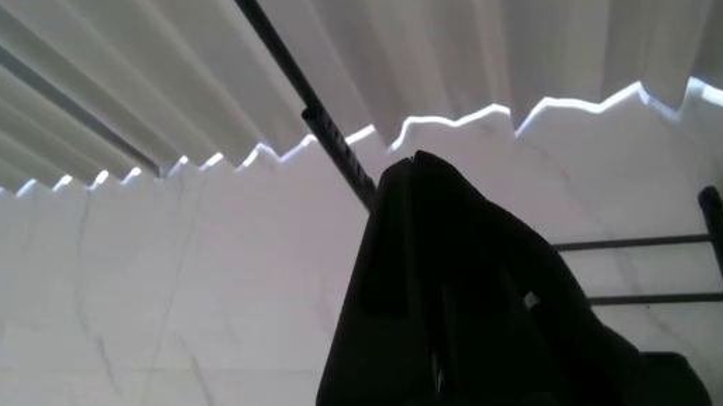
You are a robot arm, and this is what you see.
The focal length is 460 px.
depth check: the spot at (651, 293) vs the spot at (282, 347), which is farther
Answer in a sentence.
The more distant is the spot at (282, 347).
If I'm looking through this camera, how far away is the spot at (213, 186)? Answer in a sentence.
It's roughly 1.65 m from the lens.
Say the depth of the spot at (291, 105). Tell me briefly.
1.41 m from the camera.
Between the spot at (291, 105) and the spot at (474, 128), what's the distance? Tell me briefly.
0.58 m
